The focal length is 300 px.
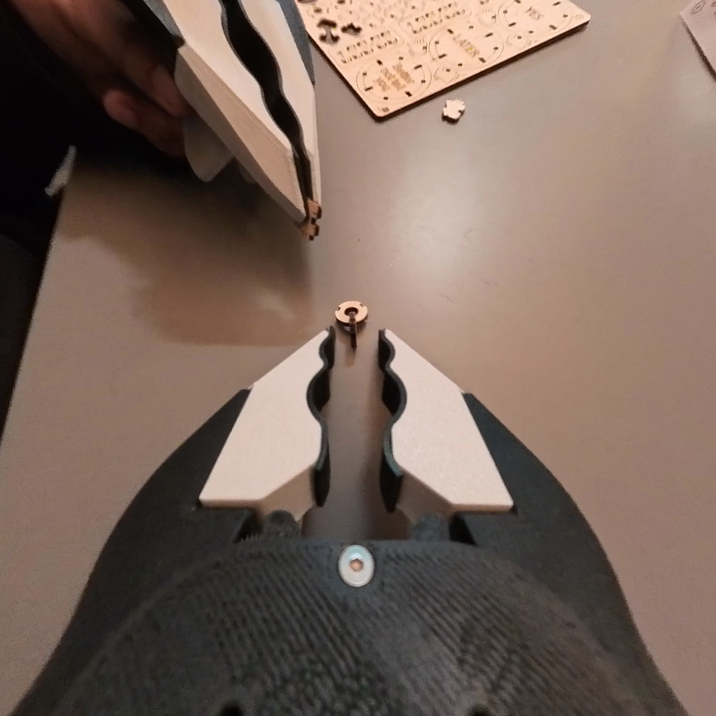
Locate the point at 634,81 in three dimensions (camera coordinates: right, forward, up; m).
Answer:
(0.189, 0.206, 0.189)

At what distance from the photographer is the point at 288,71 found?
5.16 inches

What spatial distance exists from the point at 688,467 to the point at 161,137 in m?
0.309

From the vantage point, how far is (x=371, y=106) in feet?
0.685

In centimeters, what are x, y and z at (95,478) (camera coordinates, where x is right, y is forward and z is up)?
(-12.9, 14.7, -5.9)

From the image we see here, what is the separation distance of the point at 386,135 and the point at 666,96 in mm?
187

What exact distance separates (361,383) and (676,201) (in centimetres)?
21.3

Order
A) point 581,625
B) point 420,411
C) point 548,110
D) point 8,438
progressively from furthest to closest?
point 548,110, point 8,438, point 420,411, point 581,625

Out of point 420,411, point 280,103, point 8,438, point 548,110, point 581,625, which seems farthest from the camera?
point 548,110

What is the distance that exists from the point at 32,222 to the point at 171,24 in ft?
0.658

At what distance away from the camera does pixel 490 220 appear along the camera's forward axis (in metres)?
0.180

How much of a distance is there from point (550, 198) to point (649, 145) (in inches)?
3.01

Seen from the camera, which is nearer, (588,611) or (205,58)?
(588,611)

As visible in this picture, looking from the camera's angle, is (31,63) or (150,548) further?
(31,63)

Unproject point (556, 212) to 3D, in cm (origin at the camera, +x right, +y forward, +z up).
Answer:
(11.8, 17.9, 8.7)

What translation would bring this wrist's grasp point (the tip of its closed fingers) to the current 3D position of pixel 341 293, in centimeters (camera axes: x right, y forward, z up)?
(-1.0, 1.8, 2.2)

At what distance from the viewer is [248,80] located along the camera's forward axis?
0.115 m

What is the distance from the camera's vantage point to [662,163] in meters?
0.184

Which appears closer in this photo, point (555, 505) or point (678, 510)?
point (555, 505)

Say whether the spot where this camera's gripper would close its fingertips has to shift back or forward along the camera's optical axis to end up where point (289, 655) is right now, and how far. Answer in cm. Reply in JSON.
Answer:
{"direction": "back", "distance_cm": 11.2}

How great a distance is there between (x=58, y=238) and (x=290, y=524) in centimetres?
24.9

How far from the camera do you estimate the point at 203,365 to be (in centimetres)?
16.2

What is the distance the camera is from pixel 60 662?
0.043 metres

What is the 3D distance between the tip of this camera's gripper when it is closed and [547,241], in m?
0.123

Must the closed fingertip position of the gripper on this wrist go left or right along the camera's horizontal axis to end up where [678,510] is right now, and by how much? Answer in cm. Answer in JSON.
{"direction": "right", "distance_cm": 13.8}

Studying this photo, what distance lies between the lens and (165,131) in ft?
0.530

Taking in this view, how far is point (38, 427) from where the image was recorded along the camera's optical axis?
15.6 cm
